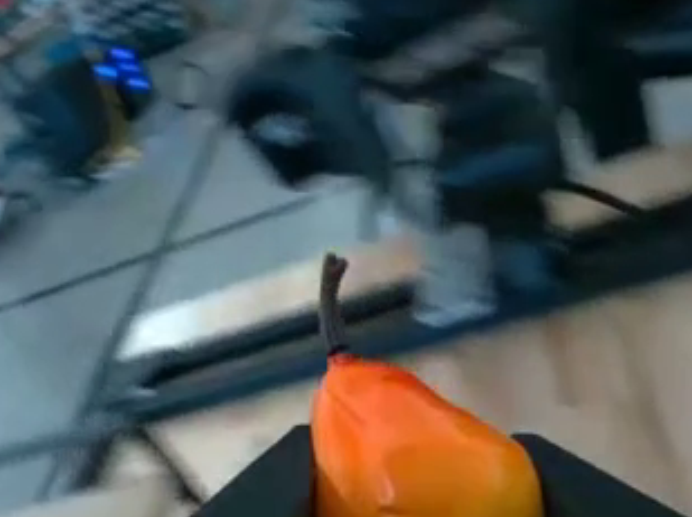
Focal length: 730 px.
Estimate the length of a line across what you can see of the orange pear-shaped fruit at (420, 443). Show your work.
Physical size ≈ 2.5 cm
Endpoints: (313, 449), (514, 439)
Size in the image = √((514 − 313)² + (449 − 439)²) = 201 px
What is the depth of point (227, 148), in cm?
380.0
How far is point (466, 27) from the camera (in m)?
0.286
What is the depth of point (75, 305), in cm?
300.2
